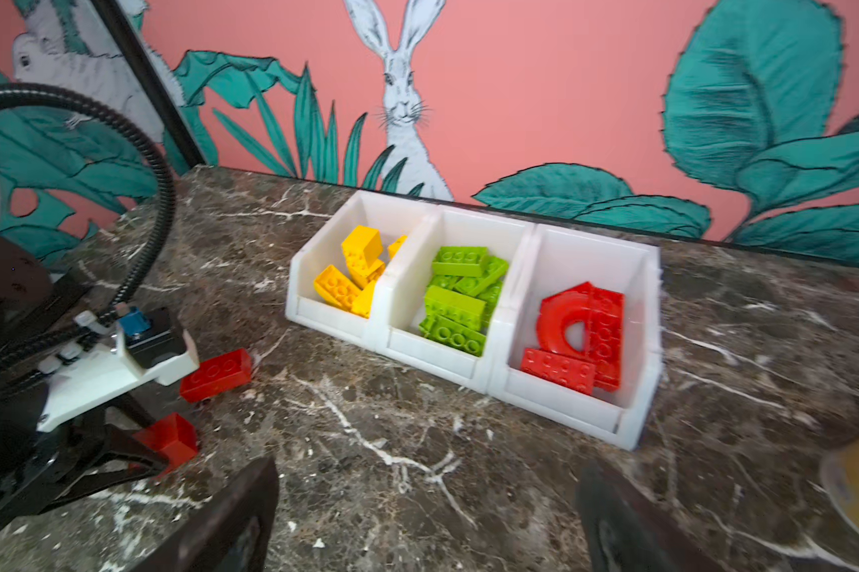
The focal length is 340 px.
Robot self-check: advance 9 inches in gripper direction; still short of the yellow brick located at [363, 242]? (yes/no)
yes
Figure out whether the yellow brick located at [363, 242] lies left or right of the hand.
left
